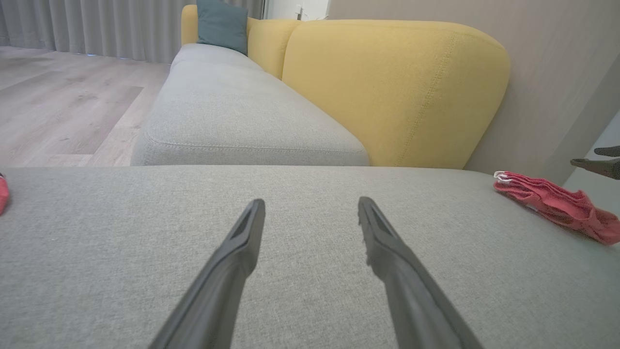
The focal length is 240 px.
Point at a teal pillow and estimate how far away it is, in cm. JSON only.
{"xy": [221, 24], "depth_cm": 218.9}
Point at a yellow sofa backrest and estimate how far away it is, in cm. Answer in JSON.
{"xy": [387, 91], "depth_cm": 65.7}
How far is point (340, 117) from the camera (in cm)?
85.9
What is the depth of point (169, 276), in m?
0.168
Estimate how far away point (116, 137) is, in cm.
109.7
